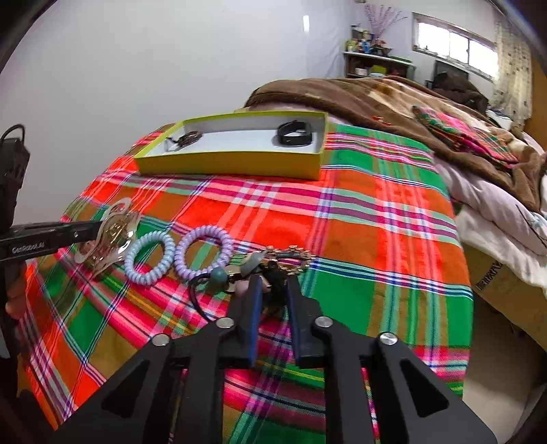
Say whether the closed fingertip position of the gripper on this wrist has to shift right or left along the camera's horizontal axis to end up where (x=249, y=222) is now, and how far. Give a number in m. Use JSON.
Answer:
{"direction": "left", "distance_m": 0.021}

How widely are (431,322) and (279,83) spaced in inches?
25.87

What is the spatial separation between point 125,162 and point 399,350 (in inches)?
18.42

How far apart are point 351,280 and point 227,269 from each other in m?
0.09

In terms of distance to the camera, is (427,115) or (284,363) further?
(427,115)

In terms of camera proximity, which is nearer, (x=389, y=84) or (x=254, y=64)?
(x=389, y=84)

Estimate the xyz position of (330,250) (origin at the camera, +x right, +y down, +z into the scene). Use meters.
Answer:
(0.044, 0.016, 0.157)

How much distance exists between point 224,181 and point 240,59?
3.908ft

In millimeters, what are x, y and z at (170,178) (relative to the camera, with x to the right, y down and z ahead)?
(-137, -68, 255)

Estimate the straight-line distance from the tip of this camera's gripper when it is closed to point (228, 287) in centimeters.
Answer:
3.5

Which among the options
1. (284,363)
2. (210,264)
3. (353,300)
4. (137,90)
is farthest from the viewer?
(137,90)

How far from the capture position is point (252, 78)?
1.07 metres

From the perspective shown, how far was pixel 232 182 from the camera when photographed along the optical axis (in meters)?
0.23

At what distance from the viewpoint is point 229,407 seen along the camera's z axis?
8.8 centimetres

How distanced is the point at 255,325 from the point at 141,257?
147 mm

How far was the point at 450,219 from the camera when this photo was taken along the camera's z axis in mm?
164

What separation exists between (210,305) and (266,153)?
0.16m

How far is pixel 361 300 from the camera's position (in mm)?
128

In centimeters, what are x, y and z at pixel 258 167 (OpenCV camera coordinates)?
(-1.5, -6.8, 22.6)

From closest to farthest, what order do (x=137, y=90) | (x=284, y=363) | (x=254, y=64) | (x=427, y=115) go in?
(x=284, y=363)
(x=427, y=115)
(x=137, y=90)
(x=254, y=64)

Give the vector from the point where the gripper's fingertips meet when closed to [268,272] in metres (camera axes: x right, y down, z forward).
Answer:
(-0.003, -0.009, 0.005)

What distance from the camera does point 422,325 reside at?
0.346 feet

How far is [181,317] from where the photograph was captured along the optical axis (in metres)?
0.13

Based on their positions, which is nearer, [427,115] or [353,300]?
[353,300]

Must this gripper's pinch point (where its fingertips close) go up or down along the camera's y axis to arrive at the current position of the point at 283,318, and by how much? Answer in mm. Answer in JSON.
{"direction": "down", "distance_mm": 21}

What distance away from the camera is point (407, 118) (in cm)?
46.2

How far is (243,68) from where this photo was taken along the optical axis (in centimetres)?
99.3
